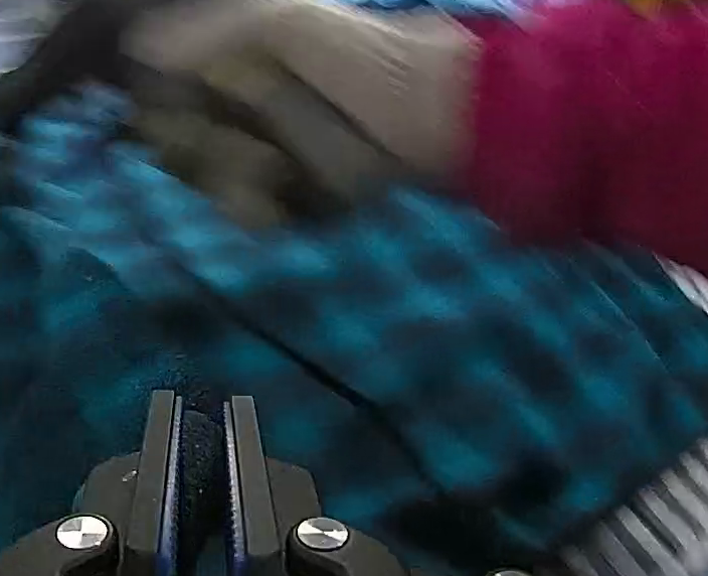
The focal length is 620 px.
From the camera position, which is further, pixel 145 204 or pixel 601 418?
pixel 145 204

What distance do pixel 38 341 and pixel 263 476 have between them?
248mm

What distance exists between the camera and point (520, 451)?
299mm

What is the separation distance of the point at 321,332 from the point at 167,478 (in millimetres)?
251

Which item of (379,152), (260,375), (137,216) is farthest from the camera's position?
(137,216)

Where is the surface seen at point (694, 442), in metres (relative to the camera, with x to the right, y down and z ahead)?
(0.223, 0.097, 0.342)

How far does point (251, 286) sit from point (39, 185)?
0.190 metres

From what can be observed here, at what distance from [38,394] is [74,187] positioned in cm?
19.9

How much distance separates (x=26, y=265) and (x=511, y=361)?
11.68 inches

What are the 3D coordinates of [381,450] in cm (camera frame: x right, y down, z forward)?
(1.5, 7.6, 28.5)

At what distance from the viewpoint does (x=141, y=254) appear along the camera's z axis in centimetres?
36.1

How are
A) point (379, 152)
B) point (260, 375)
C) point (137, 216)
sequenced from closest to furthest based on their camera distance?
1. point (379, 152)
2. point (260, 375)
3. point (137, 216)

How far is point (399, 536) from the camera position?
9.84 inches

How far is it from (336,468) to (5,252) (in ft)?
0.806

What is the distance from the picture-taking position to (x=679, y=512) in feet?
0.989

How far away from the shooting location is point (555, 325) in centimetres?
38.5

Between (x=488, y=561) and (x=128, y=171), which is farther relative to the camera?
(x=128, y=171)

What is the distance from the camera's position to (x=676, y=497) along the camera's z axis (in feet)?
1.017

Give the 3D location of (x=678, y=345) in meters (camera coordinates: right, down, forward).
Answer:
(0.237, 0.042, 0.398)

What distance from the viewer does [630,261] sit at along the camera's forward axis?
466 mm

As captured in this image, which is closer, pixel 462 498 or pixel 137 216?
pixel 462 498

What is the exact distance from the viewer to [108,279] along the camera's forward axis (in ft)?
1.098

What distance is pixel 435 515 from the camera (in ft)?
0.854
